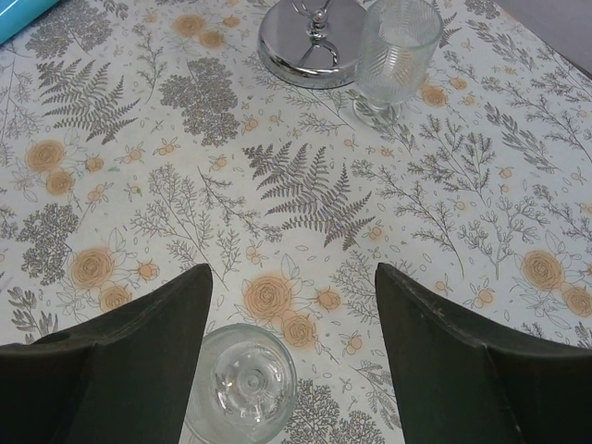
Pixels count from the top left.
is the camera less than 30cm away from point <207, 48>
no

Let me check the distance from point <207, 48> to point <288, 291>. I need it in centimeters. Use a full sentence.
The Euclidean distance from point <207, 48> to point <288, 291> measures 32.0cm.

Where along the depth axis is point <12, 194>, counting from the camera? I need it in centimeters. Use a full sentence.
Seen from the camera, point <12, 194> lies at a depth of 37.2cm.

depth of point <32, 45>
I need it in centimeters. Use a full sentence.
Along the camera's viewing axis, point <32, 45> is 45.0cm out.

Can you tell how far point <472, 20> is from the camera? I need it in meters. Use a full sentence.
Along the camera's viewing axis, point <472, 20> is 0.472m out.

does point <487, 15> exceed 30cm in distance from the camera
yes

